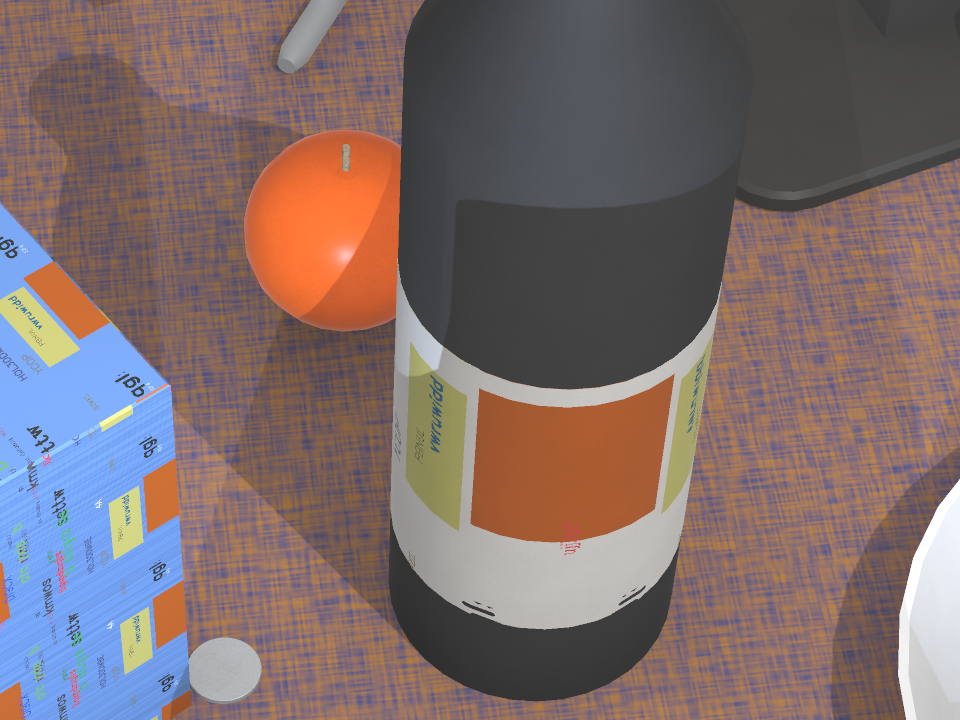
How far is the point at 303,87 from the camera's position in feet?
3.559

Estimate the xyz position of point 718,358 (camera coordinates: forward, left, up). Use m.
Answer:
(1.018, -0.078, 0.000)

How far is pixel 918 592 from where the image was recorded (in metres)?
0.911

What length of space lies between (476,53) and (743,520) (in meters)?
0.275

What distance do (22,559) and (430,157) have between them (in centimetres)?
15.4

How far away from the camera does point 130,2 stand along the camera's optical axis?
1.107 metres

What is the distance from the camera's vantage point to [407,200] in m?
0.800

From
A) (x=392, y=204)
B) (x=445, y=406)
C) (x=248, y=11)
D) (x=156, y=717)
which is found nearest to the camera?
(x=445, y=406)

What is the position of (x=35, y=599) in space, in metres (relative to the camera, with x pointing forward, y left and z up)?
(0.829, 0.119, -0.064)

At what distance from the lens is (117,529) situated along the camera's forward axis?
83.3 centimetres

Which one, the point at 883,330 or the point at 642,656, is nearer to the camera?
the point at 642,656

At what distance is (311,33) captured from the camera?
1.088 metres

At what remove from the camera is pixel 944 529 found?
3.041 feet

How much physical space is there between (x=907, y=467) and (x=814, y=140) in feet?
0.437

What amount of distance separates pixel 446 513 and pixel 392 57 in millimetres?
268

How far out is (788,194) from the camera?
105.1 centimetres

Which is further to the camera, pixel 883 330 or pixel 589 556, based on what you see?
pixel 883 330

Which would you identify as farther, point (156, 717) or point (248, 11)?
point (248, 11)

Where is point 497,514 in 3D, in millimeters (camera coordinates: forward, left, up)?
(861, -5, -43)

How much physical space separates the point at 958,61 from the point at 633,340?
1.092 ft

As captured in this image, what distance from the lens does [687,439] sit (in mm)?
867

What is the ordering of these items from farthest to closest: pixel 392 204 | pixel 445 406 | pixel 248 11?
pixel 248 11
pixel 392 204
pixel 445 406

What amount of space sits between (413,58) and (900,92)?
1.151 ft
